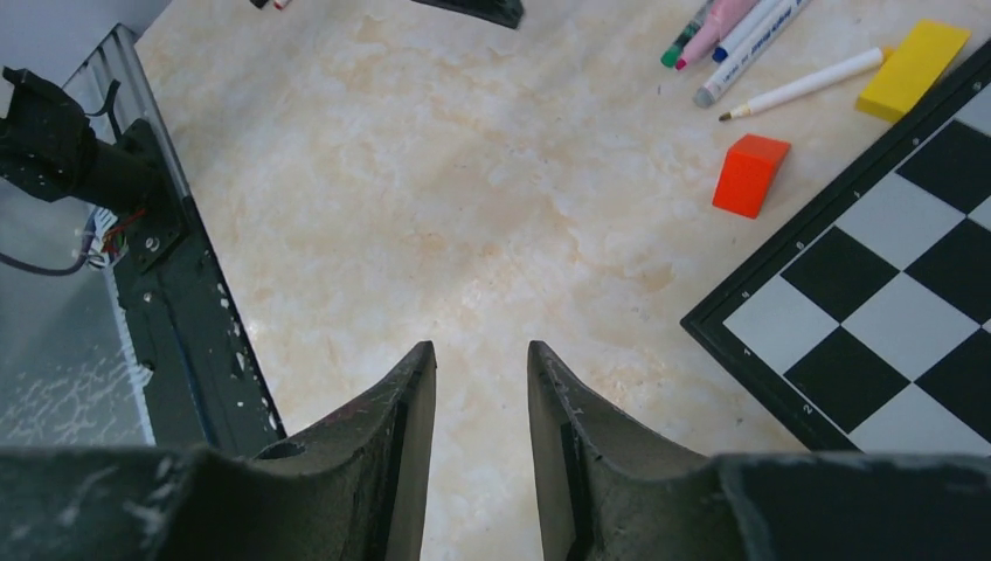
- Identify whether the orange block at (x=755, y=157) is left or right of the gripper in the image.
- right
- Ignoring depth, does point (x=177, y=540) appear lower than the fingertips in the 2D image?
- yes
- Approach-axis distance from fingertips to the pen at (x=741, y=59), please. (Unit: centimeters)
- about 21.4 centimeters
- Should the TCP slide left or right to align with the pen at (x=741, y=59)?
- right
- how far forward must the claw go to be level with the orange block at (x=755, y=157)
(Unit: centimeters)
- about 14.2 centimeters
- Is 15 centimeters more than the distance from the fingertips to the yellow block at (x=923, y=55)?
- no
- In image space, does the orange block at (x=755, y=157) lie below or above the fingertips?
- above
